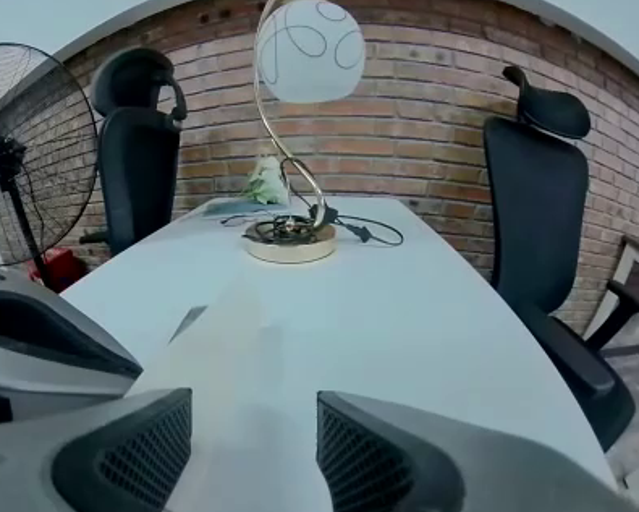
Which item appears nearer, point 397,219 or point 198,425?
point 198,425

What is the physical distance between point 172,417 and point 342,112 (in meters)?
0.830

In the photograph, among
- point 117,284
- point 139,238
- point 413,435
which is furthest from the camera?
point 139,238

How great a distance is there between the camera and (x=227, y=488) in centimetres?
9.5

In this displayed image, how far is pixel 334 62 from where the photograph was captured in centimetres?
23.0

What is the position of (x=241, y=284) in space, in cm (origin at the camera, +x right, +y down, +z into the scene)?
(-9.5, 3.5, 29.0)

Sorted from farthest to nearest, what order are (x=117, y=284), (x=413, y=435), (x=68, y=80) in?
(x=68, y=80) > (x=117, y=284) > (x=413, y=435)

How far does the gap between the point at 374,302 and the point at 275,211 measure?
383 millimetres

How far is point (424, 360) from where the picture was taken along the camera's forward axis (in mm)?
199

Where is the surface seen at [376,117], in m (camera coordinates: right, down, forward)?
(0.186, -0.420, 0.723)

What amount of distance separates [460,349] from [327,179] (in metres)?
0.683

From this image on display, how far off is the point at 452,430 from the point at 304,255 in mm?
301

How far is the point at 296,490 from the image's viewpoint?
102mm

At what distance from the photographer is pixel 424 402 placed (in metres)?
0.162

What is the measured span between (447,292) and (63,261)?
1568 mm

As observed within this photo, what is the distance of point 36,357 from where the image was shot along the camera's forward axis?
4.9 cm

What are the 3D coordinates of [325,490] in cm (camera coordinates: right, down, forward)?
(1.1, 12.7, 10.4)

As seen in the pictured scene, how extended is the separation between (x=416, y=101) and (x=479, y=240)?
51.5cm

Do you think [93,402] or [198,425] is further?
[198,425]

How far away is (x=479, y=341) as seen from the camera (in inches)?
8.72

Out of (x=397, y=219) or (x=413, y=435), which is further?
(x=397, y=219)

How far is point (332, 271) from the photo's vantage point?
1.093 ft

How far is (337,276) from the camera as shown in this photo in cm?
32.4
